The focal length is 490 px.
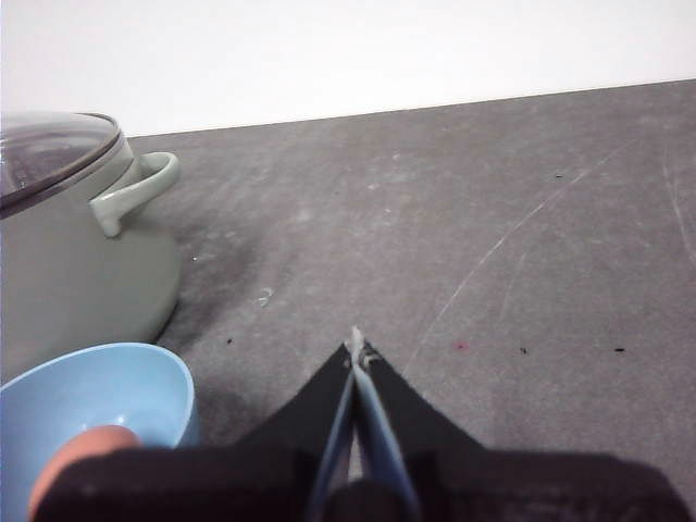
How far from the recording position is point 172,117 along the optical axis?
815 mm

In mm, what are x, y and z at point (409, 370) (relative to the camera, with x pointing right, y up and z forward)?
(32, -67, 297)

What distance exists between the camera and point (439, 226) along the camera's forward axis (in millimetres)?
437

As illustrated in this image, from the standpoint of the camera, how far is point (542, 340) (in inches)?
11.80

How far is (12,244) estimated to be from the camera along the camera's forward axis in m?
0.245

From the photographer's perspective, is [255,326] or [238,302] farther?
[238,302]

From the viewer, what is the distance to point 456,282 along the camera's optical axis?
14.37 inches

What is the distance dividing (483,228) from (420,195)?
9.5cm

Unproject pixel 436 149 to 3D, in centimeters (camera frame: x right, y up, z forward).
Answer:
(9.7, 13.4, 59.6)

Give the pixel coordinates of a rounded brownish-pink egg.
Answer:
(89, 450)

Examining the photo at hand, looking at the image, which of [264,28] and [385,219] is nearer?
[385,219]

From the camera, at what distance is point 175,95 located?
2.596 feet

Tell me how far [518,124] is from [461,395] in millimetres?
455

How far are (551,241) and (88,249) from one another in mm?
325

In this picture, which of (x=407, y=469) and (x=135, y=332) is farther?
(x=135, y=332)

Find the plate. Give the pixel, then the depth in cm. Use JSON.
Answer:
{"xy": [65, 397], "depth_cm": 26.6}

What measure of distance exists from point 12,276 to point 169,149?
0.560m

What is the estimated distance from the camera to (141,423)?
270mm

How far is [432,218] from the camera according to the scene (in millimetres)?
453
